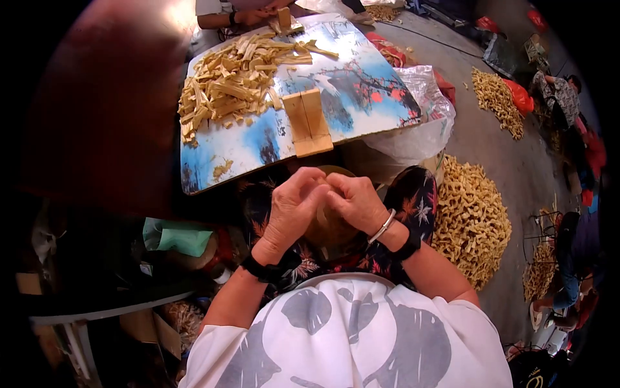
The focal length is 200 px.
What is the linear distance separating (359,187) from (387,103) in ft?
0.826

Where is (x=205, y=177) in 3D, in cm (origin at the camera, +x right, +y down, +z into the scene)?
(-23.3, -7.5, 39.7)

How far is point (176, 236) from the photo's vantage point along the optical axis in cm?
56.1

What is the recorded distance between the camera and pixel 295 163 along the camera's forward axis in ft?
2.583

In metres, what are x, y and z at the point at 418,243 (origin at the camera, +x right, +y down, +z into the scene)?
(0.168, 0.049, 0.273)

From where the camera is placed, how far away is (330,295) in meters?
0.269

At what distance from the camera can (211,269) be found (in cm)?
74.9

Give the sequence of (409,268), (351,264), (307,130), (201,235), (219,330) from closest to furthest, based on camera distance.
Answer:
(219,330)
(409,268)
(307,130)
(351,264)
(201,235)

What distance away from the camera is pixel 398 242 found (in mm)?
278

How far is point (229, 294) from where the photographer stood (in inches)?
10.94

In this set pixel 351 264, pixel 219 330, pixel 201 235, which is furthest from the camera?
pixel 201 235

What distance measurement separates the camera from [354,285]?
31.6 centimetres

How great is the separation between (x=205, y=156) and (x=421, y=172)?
0.534 metres

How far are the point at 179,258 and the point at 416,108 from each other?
101.9 centimetres

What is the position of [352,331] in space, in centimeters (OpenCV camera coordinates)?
(5.4, 15.4, 21.8)

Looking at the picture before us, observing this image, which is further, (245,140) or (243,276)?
(245,140)

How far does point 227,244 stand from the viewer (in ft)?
2.711

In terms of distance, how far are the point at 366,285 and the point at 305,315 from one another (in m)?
0.133

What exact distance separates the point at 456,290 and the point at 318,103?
426mm

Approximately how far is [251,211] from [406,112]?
1.352ft

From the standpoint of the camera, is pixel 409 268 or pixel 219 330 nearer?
pixel 219 330

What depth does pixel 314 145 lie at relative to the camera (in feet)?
1.209

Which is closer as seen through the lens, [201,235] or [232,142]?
[232,142]
